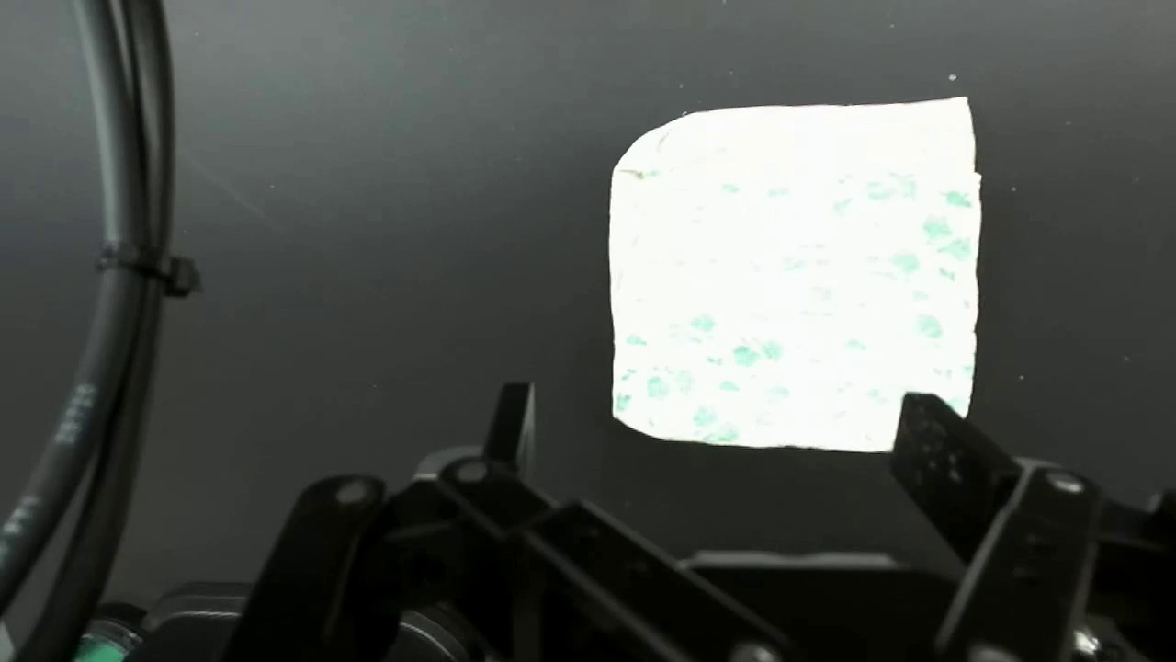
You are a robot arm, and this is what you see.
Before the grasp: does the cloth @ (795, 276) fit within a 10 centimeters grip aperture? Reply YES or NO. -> NO.
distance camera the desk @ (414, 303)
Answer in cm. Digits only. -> 39.5
